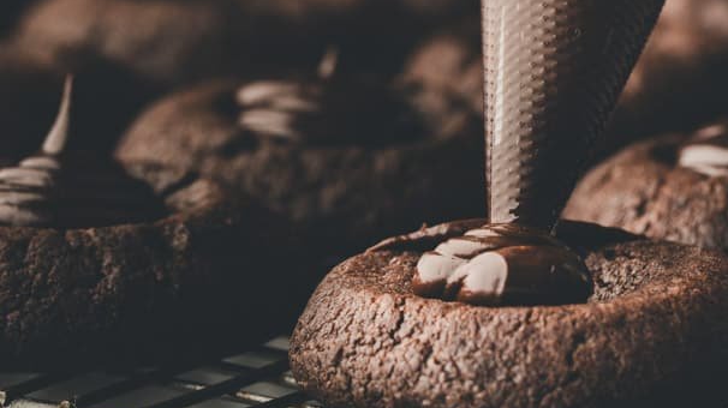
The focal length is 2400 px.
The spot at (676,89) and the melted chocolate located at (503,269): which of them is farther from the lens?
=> the spot at (676,89)
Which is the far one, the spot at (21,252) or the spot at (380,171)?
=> the spot at (380,171)
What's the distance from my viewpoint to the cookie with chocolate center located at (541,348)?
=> 25.2 cm
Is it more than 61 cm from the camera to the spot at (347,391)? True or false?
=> false
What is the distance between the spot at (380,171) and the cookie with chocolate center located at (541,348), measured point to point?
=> 9.3 cm
